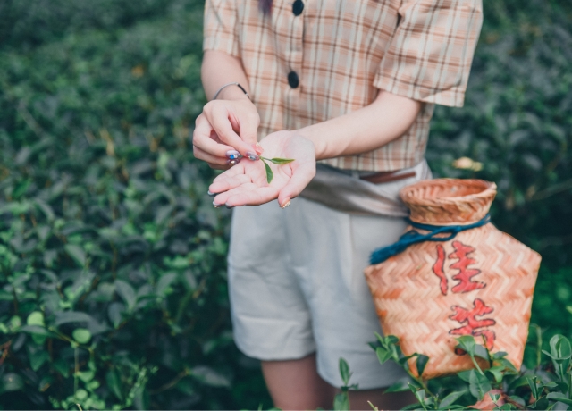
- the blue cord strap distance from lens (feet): 4
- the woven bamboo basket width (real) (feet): 1
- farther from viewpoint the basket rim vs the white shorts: white shorts
